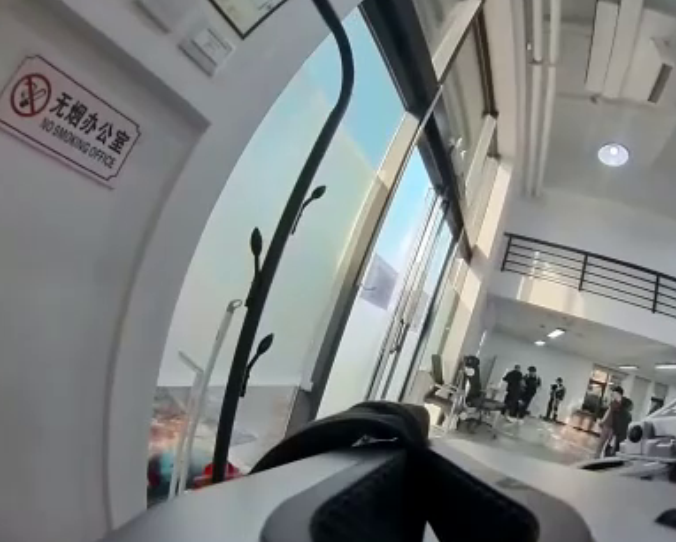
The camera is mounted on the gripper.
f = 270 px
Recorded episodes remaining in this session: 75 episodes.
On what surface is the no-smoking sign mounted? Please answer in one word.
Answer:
Wall
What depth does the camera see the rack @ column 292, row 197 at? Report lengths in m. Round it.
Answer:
Roughly 0.5 m.
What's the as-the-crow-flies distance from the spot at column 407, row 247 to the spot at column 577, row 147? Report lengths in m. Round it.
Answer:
My estimate is 4.8 m.
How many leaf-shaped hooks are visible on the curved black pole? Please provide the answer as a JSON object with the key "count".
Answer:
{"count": 3}
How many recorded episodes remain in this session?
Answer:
There are 75 episodes remaining in this session.
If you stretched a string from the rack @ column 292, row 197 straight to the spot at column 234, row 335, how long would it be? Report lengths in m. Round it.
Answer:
Straight line: 0.8 m.
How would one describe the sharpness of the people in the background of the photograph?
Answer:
Somewhat blurry
